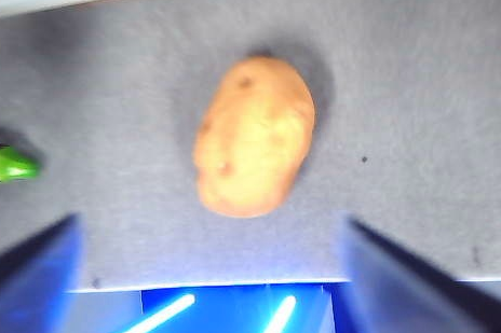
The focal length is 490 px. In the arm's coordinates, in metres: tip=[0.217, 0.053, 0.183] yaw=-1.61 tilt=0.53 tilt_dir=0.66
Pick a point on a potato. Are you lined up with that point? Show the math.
Potato: pixel (254, 136)
Where the gripper would land: (316, 182)
Error right in the picture ≈ -0.023 m
Error up in the picture ≈ 0.027 m
Picture right, in the arm's axes = (cos(yaw), sin(yaw)) = (cos(-1.61), sin(-1.61)) = (-0.039, -0.999)
Picture up, in the arm's axes = (-sin(yaw), cos(yaw)) = (0.999, -0.039)
Move = error right × picture right + error up × picture up = -0.023 × (-0.039, -0.999) + 0.027 × (0.999, -0.039) = (0.028, 0.022) m
Target = tip + move = (0.217, 0.053) + (0.028, 0.022) = (0.245, 0.075) m
Distance to move = √(0.028² + 0.022²) = 0.036 m
Lined up (within 0.02 m)? 0.036 ≥ 0.02, so no
